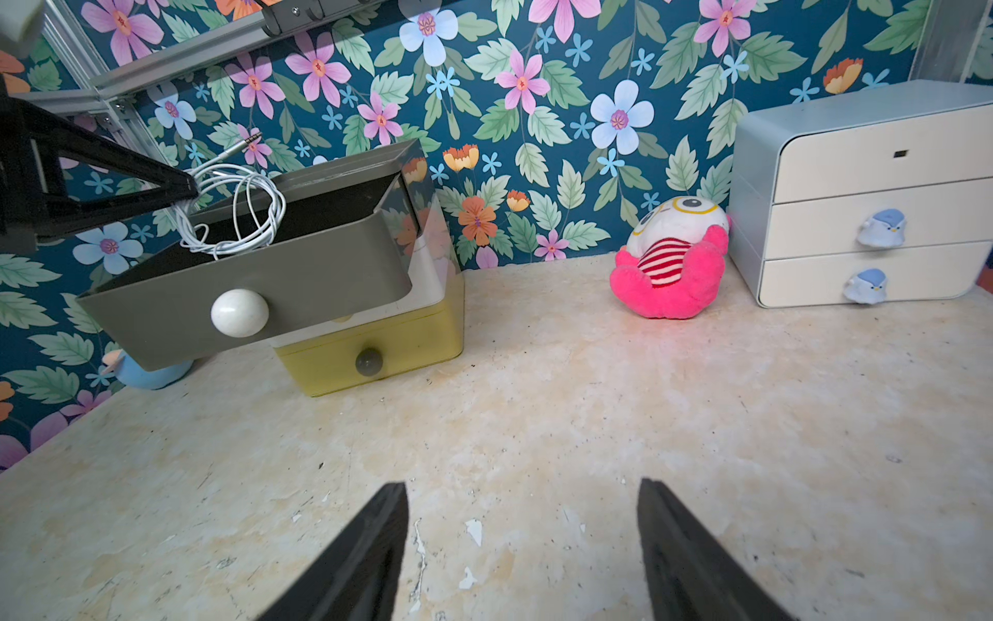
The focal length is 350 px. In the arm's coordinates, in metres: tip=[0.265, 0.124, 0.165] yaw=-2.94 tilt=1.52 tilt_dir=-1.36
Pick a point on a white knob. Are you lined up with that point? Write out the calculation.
White knob: pixel (239, 311)
Spot straight below the gripper: below the image
Gap right in the image ≈ -0.173 m
Gap up in the image ≈ 0.126 m
Image right, in the arm's axes = (cos(yaw), sin(yaw)) = (cos(-2.94), sin(-2.94)) = (-0.980, -0.200)
Image up, in the arm's axes = (-sin(yaw), cos(yaw)) = (0.200, -0.980)
Move = gap right * image right + gap up * image up = -0.173 * (-0.980, -0.200) + 0.126 * (0.200, -0.980) = (0.195, -0.089) m
New position = tip + move = (0.265, 0.124) + (0.195, -0.089) = (0.460, 0.035) m
Length of the move = sqrt(0.195^2 + (-0.089)^2) = 0.214 m
Lined up (within 0.02 m)? 0.214 >= 0.02, so no
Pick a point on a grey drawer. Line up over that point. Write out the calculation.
Grey drawer: pixel (332, 268)
Spot straight below the gripper: below the image
Gap right in the image ≈ -0.121 m
Gap up in the image ≈ 0.153 m
Image right, in the arm's axes = (cos(yaw), sin(yaw)) = (cos(-2.94), sin(-2.94)) = (-0.980, -0.200)
Image up, in the arm's axes = (-sin(yaw), cos(yaw)) = (0.200, -0.980)
Move = gap right * image right + gap up * image up = -0.121 * (-0.980, -0.200) + 0.153 * (0.200, -0.980) = (0.149, -0.126) m
New position = tip + move = (0.265, 0.124) + (0.149, -0.126) = (0.414, -0.002) m
Length of the move = sqrt(0.149^2 + (-0.126)^2) = 0.195 m
Already lined up (within 0.02 m)? 0.195 >= 0.02, so no
